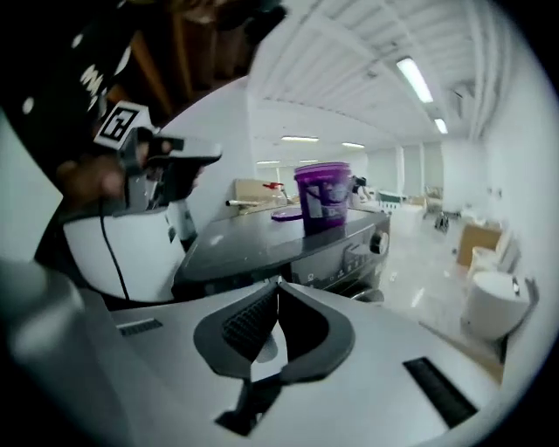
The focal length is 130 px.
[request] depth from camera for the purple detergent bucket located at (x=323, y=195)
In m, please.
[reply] About 0.32 meters.
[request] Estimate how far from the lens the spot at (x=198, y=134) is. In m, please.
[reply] Depth: 1.22 meters.
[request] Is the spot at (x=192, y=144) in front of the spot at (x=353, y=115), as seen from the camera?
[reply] Yes.
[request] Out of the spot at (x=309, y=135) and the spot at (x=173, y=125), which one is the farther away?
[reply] The farther one is the spot at (x=309, y=135).
